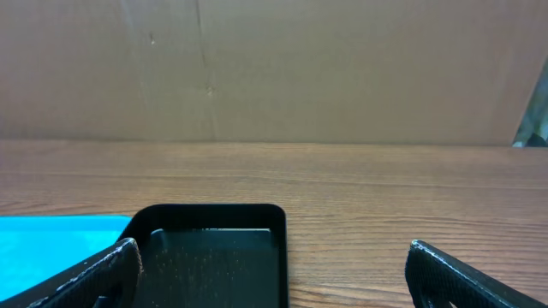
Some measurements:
<question>Guess how far the point at (349, 90) is from the lens.</question>
<answer>57.7 centimetres</answer>
<question>So how far away from us is the point at (195, 65) in this picture?</question>
<answer>57.2 centimetres</answer>
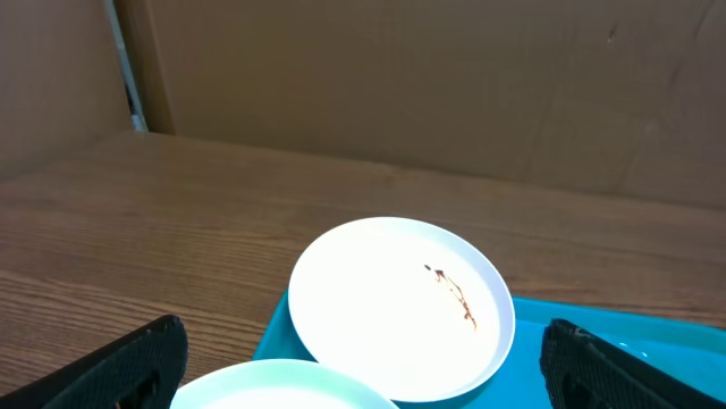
<question>Guess how far the point at (490, 74) is from the lens.</question>
<answer>52.5 centimetres</answer>
<question>So how far away from us is the point at (644, 78) in this picture?</question>
<answer>48.9 centimetres</answer>
